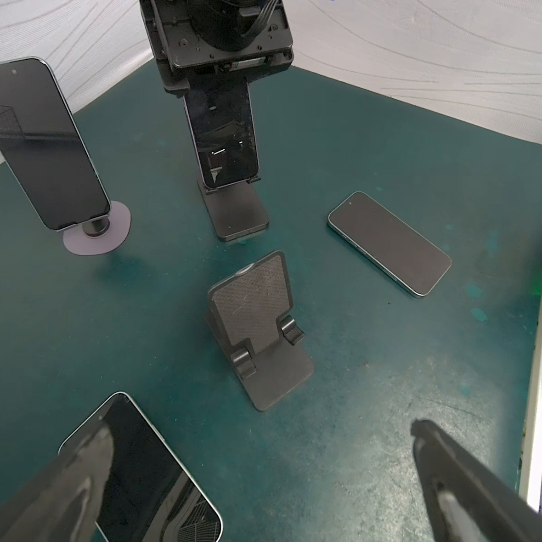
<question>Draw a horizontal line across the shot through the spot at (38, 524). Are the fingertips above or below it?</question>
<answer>above</answer>
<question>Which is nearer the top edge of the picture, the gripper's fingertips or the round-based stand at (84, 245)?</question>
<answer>the round-based stand at (84, 245)</answer>
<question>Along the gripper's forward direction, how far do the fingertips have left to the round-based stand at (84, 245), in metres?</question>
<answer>0.301</answer>
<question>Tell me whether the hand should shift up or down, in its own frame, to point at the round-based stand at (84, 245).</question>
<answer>down</answer>
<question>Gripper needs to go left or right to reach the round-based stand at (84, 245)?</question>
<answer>left</answer>
